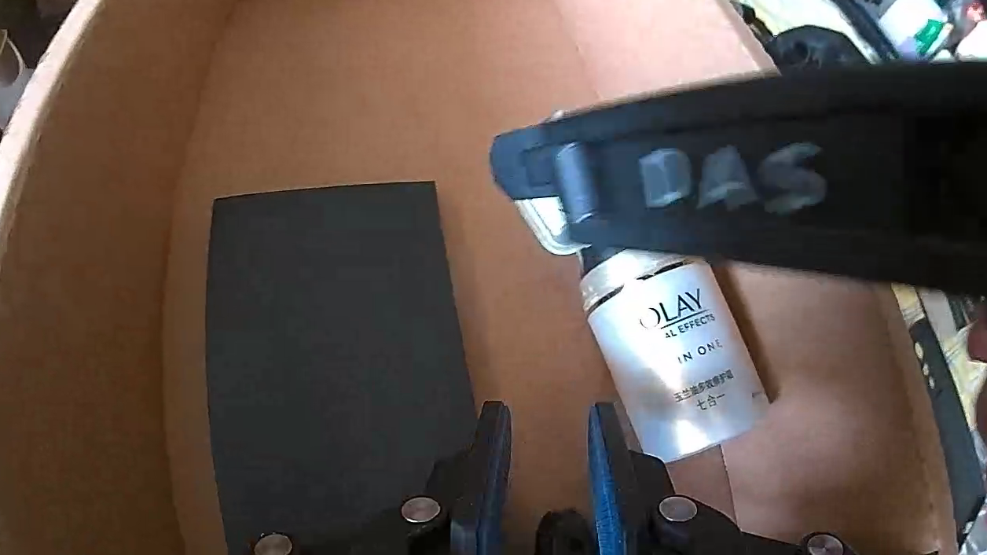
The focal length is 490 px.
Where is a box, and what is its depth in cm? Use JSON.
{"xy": [251, 46], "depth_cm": 18.4}
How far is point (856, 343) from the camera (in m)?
0.124
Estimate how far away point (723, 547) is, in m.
0.065
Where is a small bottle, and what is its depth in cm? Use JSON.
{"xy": [679, 362], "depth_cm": 13.9}
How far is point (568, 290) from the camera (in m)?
0.185
